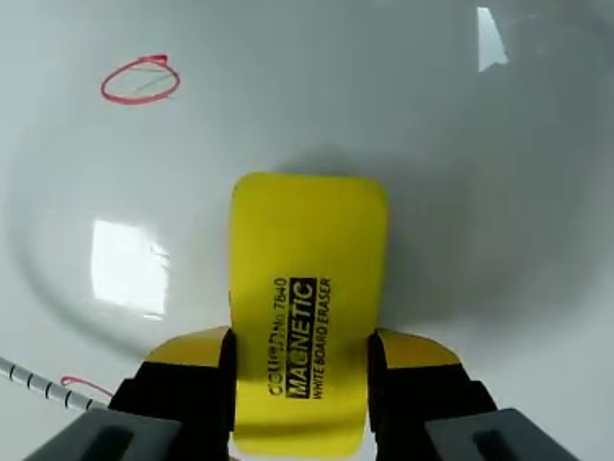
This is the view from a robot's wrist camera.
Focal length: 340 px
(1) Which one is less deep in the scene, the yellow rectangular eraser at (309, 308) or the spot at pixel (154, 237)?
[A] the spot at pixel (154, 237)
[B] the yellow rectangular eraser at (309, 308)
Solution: B
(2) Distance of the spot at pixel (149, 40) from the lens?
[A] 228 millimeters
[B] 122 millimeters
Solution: B
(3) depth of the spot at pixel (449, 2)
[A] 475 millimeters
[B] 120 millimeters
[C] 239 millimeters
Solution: B
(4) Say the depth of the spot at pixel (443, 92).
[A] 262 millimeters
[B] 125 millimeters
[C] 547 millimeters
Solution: B
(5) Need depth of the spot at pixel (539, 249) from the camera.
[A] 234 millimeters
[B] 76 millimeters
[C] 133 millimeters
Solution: C
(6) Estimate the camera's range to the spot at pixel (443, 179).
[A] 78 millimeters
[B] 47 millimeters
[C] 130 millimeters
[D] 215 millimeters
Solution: C
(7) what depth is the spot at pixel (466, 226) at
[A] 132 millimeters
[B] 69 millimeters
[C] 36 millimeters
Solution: A
